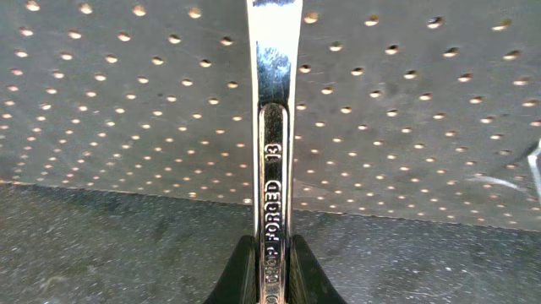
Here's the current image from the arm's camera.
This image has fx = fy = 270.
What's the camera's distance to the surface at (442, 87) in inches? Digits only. 5.5
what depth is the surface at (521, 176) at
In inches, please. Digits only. 7.4
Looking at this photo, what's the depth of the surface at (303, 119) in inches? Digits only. 6.6
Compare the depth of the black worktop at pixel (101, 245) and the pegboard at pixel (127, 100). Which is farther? black worktop
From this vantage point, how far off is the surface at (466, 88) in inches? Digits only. 5.4
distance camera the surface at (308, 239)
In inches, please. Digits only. 9.8
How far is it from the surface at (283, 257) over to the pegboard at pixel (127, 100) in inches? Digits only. 5.6
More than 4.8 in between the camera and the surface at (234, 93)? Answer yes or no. Yes
